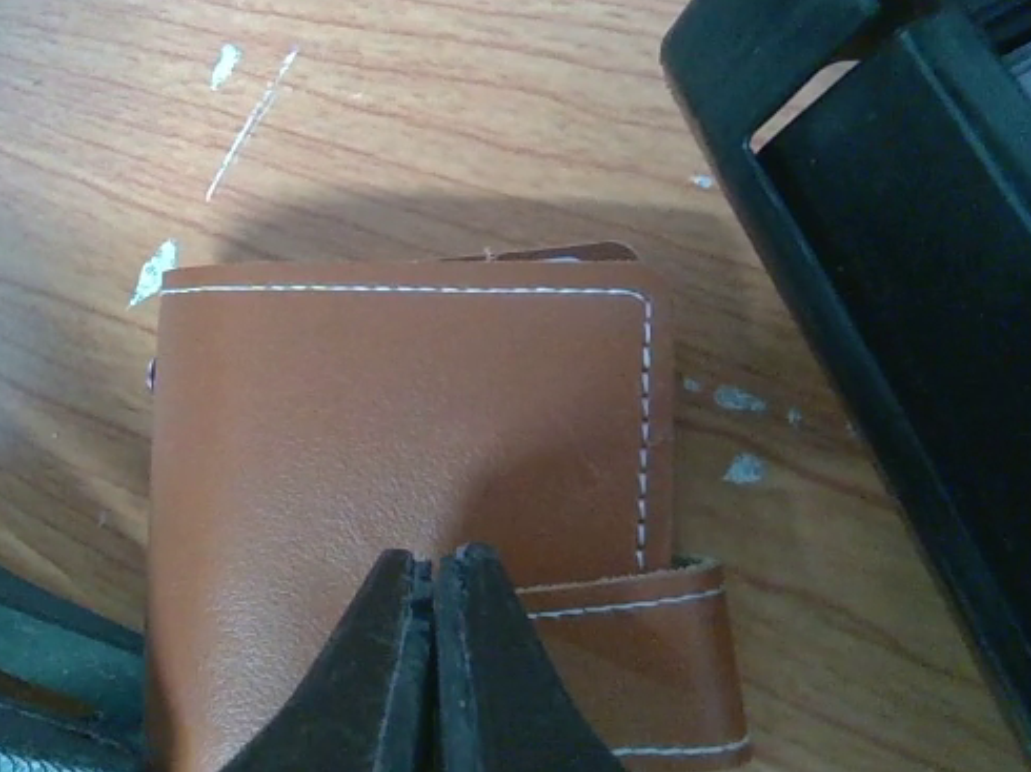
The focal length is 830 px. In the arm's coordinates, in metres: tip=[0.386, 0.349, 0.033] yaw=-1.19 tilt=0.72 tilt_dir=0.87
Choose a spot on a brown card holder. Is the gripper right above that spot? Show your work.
Brown card holder: at (354, 411)
Spot straight below the gripper: (504, 552)
Gap right in the picture ≈ -0.018 m
Gap up in the picture ≈ 0.020 m
Picture right, in the arm's axes = (cos(yaw), sin(yaw)) = (cos(-1.19), sin(-1.19)) = (0.372, -0.928)
Picture up, in the arm's axes = (-sin(yaw), cos(yaw)) = (0.928, 0.372)
Move = gap right * picture right + gap up * picture up = -0.018 * (0.372, -0.928) + 0.020 * (0.928, 0.372) = (0.012, 0.024) m
New position = tip + move = (0.386, 0.349) + (0.012, 0.024) = (0.398, 0.373) m
Distance to move = sqrt(0.012^2 + 0.024^2) = 0.027 m
Lined up (within 0.02 m)? 0.027 >= 0.02, so no
